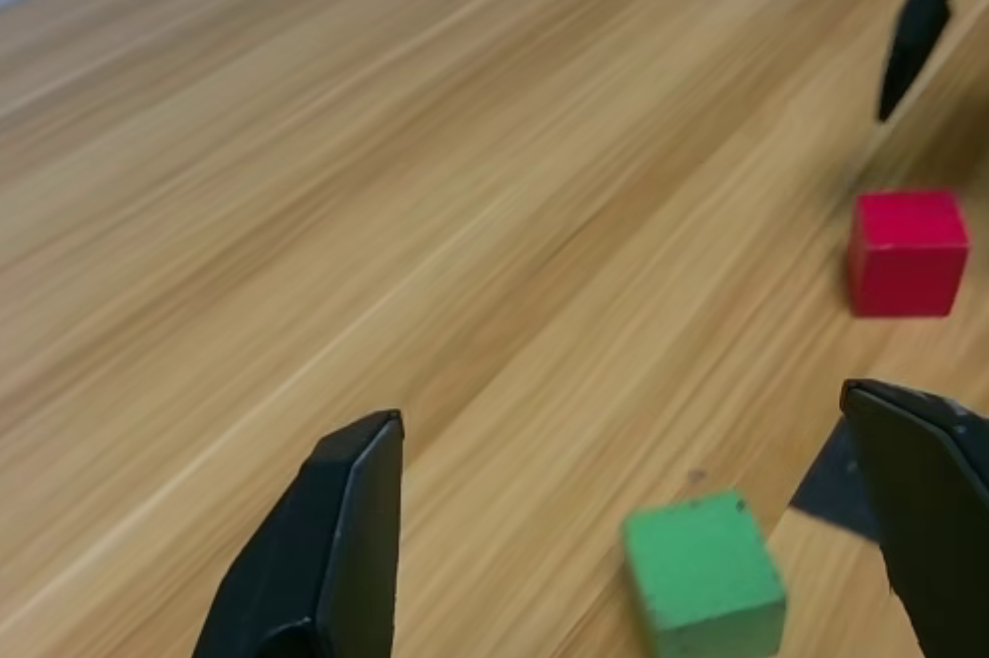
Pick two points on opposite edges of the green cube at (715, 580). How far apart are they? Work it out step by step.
Real size ≈ 4.2 cm
Opposite edges: (637, 601), (776, 565)
Size in the image = √((776 - 637)² + (601 - 565)²) = 144 px
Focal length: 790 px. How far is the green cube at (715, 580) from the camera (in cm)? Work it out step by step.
Distance from the camera = focal length · real size / size in the image = 790 · 4.2 / 144 = 23.0 cm
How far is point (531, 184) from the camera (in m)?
0.441
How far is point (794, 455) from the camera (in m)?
0.301
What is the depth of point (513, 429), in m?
0.327
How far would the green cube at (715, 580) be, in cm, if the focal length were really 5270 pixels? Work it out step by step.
Distance from the camera = focal length · real size / size in the image = 5270 · 4.2 / 144 = 153.7 cm
